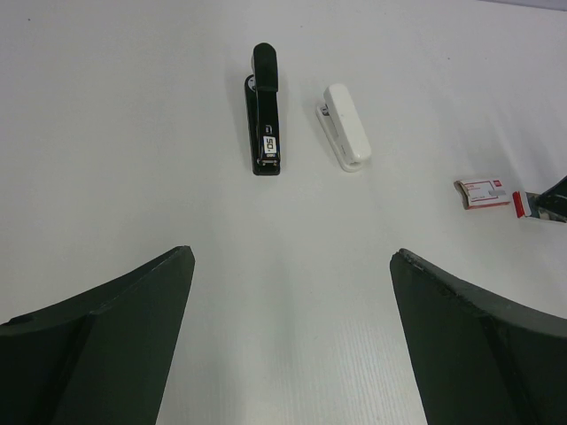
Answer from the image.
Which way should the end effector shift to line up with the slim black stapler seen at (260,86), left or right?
That's left.

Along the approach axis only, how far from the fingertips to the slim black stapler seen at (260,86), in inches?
11.1 in.

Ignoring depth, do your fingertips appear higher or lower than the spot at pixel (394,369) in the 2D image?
The fingertips are higher in the 2D image.

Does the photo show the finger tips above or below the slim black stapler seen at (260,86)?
In the photo, the finger tips are below the slim black stapler seen at (260,86).

